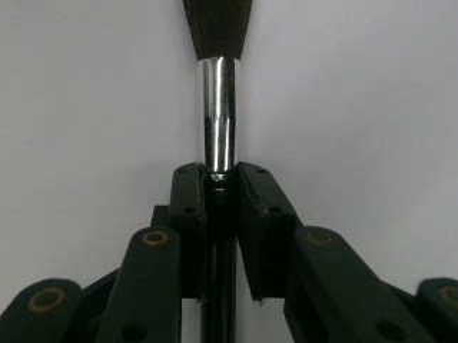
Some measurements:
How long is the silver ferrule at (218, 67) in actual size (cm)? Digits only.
3.3

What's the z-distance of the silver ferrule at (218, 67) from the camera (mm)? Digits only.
86

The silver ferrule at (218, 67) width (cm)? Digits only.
1.1

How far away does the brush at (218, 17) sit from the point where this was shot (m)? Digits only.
0.088

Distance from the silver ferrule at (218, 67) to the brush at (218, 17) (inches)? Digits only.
0.6

